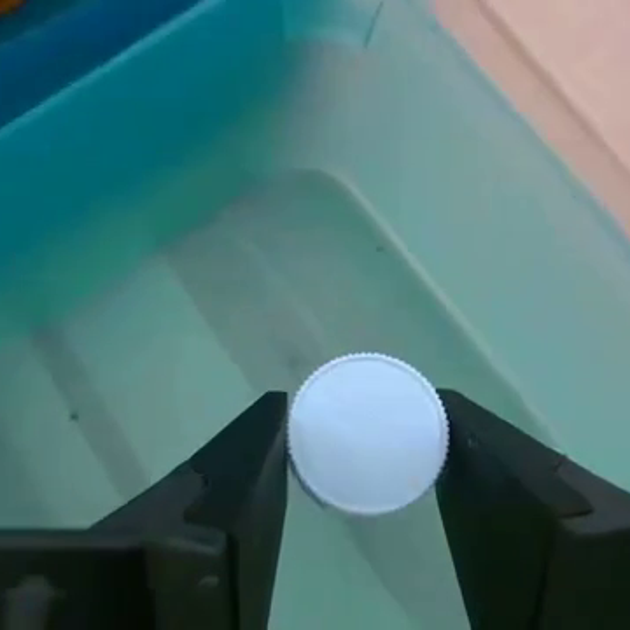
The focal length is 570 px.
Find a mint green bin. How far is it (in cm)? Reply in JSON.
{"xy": [282, 200], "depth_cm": 16.7}
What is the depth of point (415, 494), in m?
0.088
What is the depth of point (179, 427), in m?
0.152
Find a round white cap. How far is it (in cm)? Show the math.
Position in the image: (368, 419)
Opposite edges: (367, 354), (367, 515)
Size in pixels = 515 − 354 = 161 px
Physical size ≈ 2.5 cm
Depth = focal length × physical size / size in pixels = 570 × 2.5 / 161 = 8.9 cm
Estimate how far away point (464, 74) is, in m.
0.178
